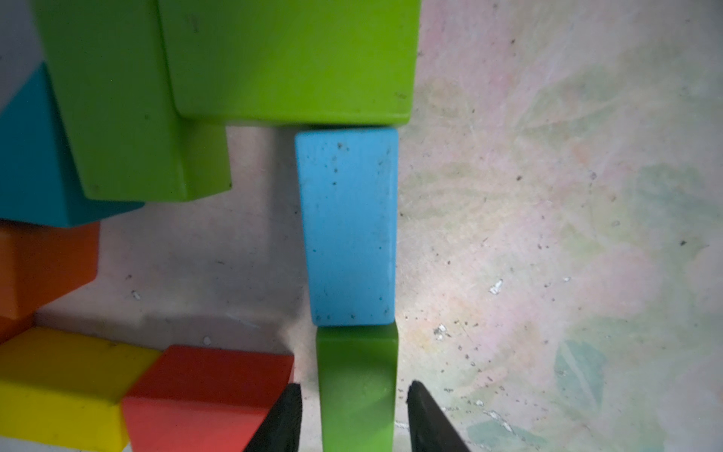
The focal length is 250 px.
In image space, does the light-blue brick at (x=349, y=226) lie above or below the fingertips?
The light-blue brick at (x=349, y=226) appears above the fingertips in the photo.
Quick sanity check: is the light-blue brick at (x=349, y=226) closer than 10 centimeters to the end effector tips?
yep
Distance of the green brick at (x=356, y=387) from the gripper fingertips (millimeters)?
Estimated at 5 millimeters.
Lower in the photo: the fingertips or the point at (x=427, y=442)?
The point at (x=427, y=442) is lower in the photo.
